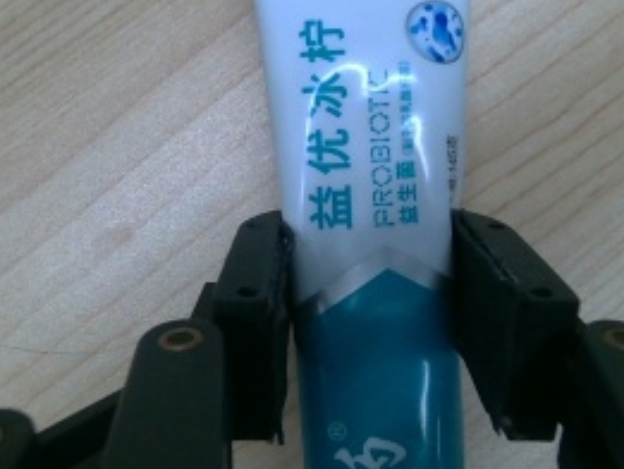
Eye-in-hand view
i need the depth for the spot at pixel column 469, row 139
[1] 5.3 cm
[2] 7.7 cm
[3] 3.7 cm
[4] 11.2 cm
4
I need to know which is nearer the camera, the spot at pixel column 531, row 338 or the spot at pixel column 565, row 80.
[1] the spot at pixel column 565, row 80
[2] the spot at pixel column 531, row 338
2
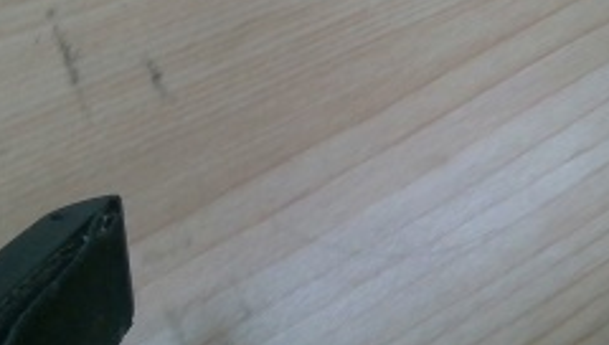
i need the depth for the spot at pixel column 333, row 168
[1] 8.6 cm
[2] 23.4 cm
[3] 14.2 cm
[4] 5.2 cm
3
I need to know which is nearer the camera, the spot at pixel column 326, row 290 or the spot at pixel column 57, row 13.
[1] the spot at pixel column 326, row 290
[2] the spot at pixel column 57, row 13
1
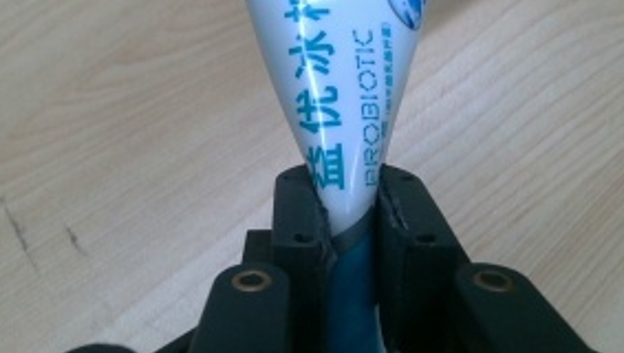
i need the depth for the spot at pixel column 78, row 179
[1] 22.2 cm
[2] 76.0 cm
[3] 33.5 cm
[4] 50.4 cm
1
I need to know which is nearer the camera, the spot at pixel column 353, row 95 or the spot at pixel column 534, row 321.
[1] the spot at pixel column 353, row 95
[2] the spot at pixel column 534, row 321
2
